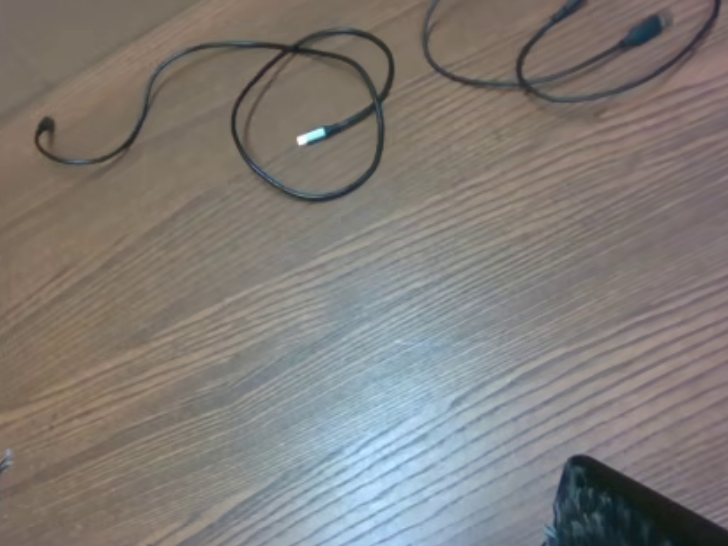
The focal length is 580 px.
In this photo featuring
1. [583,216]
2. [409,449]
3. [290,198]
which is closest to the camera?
[409,449]

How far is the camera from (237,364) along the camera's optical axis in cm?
49.5

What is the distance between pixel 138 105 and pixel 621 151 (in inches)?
19.33

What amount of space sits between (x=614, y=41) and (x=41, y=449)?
2.108ft

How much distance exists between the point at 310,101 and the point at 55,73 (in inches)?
13.24

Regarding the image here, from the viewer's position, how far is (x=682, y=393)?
435 mm

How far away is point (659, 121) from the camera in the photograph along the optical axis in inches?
20.20

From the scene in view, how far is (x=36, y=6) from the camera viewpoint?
1.911 feet

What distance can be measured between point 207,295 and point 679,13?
0.490 m

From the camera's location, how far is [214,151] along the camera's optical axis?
58.4cm

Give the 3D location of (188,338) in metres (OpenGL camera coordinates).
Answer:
(-0.162, -0.060, -0.512)

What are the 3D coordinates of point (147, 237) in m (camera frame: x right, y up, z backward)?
(-0.220, 0.036, -0.560)

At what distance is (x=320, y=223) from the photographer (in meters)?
0.532

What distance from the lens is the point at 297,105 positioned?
587mm

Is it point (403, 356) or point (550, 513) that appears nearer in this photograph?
point (550, 513)

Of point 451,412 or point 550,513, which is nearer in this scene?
point 550,513

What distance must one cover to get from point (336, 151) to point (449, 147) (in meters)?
0.105

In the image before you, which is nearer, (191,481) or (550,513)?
(550,513)

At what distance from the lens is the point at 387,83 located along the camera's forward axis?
1.879 ft

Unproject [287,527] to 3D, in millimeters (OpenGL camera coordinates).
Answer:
(-60, -199, -441)

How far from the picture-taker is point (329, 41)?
1.999ft

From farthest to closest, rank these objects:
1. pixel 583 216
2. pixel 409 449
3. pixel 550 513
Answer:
pixel 583 216 > pixel 409 449 > pixel 550 513

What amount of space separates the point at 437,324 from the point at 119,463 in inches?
11.87
